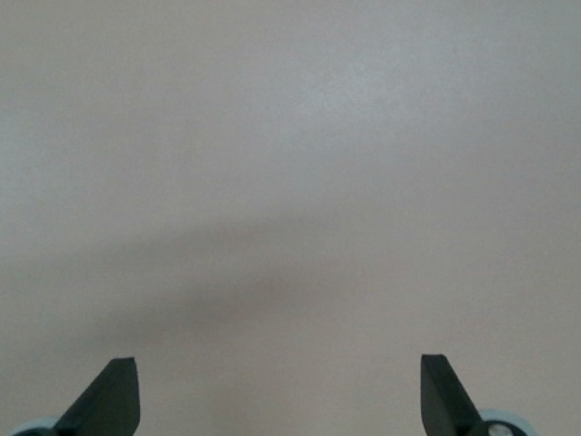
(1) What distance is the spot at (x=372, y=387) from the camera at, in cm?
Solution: 66.6 centimeters
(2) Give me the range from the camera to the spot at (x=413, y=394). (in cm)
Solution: 66.3 centimeters
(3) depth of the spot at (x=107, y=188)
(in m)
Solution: 0.642 meters
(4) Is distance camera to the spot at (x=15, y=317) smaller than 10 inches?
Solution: no
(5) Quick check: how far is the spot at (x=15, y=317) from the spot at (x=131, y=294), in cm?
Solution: 16.4 centimeters
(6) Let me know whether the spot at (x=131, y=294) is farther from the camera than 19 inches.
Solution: yes
